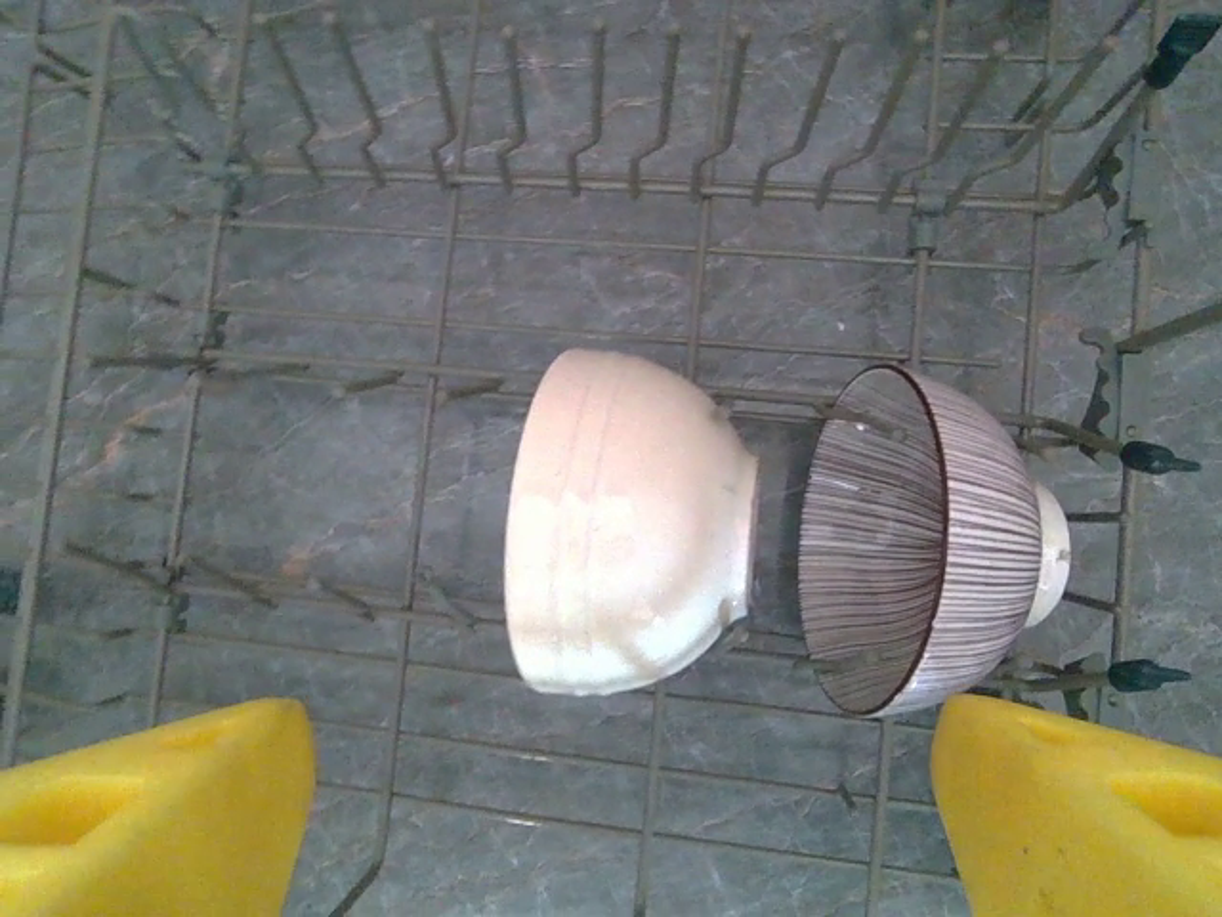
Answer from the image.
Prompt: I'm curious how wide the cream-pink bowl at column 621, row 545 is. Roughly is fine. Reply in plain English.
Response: A grasp on the cream-pink bowl at column 621, row 545 requires a jaw opening of about 3 inches.

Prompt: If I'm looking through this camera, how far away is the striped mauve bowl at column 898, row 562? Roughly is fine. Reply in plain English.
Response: The range from the camera to the striped mauve bowl at column 898, row 562 is 11 inches.

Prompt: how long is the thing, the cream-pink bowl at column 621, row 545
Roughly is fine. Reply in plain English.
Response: Measured end to end, the cream-pink bowl at column 621, row 545 is approximately 4 inches.

